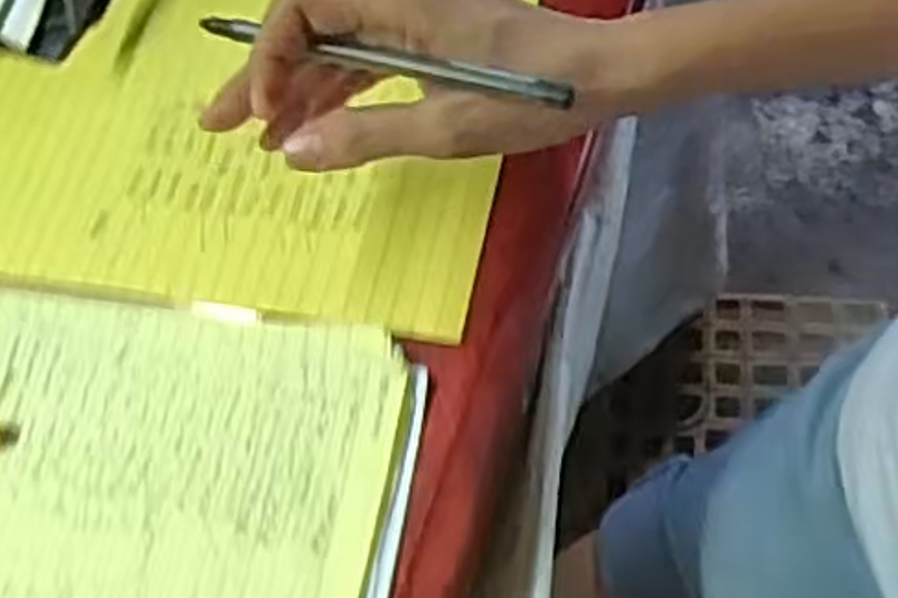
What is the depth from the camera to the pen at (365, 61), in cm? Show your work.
Edges: (200, 25), (573, 101)
True span across the view ≈ 12.6 cm
Apparent span = √((573 − 200)² + (101 − 25)²) = 381 px
Focal length ≈ 1190 px
Distance from the camera = focal length × true span / apparent span = 1190 × 12.6 / 381 = 39.4 cm
